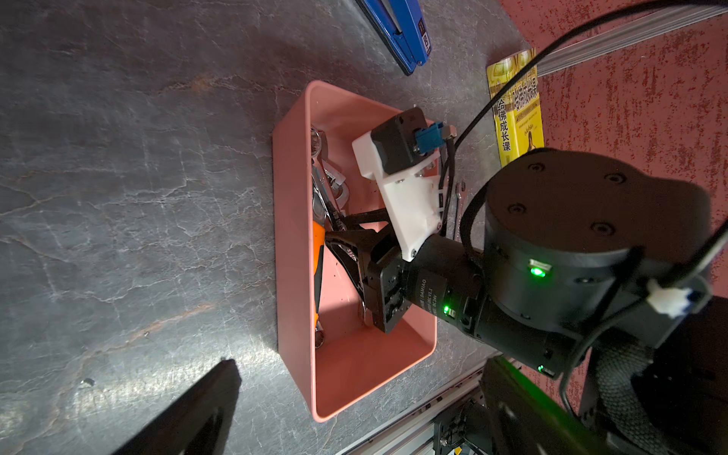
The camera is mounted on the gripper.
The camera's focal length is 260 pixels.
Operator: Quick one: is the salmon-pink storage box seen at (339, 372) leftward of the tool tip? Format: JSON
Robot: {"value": true}
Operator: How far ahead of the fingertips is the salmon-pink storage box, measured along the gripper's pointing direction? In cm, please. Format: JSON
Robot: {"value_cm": 9.6}
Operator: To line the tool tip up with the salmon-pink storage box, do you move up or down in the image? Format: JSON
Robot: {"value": "down"}
